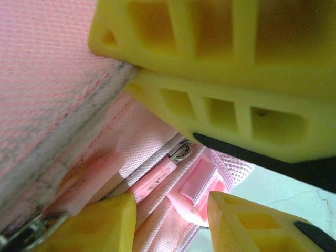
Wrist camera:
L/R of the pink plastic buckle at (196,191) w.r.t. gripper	Right
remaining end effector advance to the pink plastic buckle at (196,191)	1.8 cm
